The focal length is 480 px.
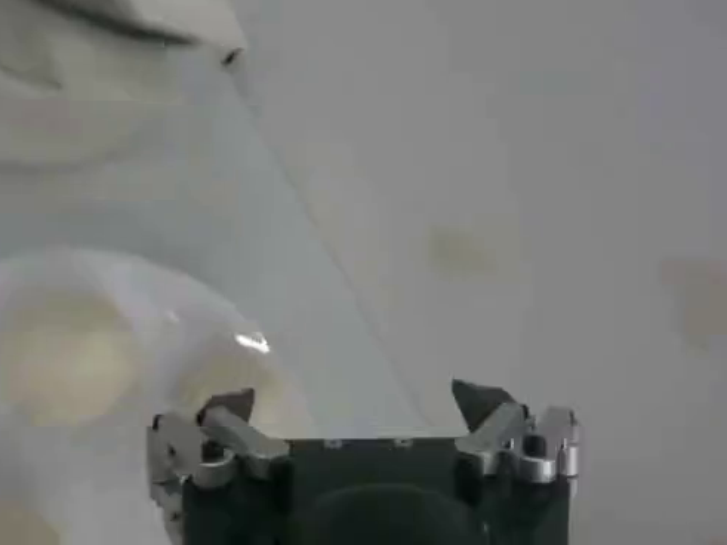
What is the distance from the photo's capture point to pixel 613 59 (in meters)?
0.435

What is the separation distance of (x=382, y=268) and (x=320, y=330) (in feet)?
0.381

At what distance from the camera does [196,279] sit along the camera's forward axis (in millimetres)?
419

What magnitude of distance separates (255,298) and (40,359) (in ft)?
0.682

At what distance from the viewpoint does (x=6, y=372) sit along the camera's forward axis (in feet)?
0.861

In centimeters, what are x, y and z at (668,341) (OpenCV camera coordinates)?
(27.9, 6.3, 45.6)

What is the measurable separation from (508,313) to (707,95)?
0.828 feet

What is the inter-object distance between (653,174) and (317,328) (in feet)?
1.132

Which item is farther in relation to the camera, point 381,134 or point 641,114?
point 381,134

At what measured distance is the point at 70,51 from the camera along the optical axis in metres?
0.245

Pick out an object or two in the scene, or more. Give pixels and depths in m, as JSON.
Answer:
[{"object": "pale bun", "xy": [64, 353], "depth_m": 0.293}]

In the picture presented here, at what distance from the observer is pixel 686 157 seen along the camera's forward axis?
0.423 meters

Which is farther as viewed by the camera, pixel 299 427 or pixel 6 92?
pixel 299 427

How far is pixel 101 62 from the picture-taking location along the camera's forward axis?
0.843ft

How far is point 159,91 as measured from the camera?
29.1 cm

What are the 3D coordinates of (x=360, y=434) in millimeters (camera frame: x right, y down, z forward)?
(-4, 168, 500)

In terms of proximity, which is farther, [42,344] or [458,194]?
[458,194]

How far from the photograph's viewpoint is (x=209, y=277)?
0.433m
